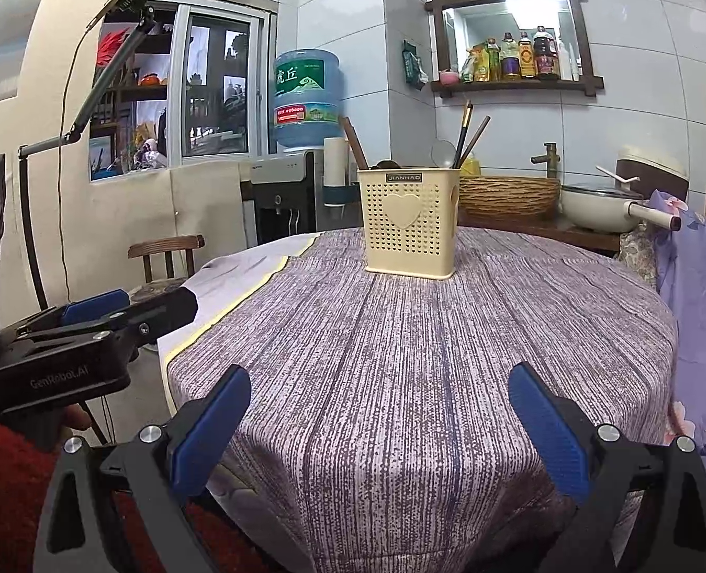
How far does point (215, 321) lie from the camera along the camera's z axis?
1.159ft

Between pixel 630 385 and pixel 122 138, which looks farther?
pixel 122 138

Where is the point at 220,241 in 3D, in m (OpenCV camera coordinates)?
(-0.516, -0.168, 1.170)

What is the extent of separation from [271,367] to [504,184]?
883 millimetres

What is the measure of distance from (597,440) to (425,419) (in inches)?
5.48

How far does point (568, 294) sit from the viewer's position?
350mm

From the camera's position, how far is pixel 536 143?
1087mm

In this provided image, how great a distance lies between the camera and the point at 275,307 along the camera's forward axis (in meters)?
0.385

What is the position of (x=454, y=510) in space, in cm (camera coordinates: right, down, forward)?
(5.7, 13.6, 15.3)

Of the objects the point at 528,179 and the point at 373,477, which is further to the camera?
the point at 528,179

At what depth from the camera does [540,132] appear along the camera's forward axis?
105.7 cm

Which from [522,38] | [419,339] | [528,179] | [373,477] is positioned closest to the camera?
[373,477]

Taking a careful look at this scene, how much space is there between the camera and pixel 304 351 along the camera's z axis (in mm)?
286

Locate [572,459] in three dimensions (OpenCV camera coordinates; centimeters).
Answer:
(5.8, 4.8, 6.2)

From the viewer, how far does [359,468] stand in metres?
0.161

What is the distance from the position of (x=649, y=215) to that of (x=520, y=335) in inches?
25.71

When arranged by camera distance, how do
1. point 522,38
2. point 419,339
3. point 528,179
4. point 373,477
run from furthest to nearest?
point 522,38 > point 528,179 > point 419,339 > point 373,477

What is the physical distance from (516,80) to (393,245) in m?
1.087

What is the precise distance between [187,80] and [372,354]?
1.282 meters

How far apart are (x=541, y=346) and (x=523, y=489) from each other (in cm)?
14.2

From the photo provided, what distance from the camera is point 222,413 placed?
9.4 cm

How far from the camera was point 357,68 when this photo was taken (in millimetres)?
1065

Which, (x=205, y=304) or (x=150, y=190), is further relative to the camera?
(x=150, y=190)
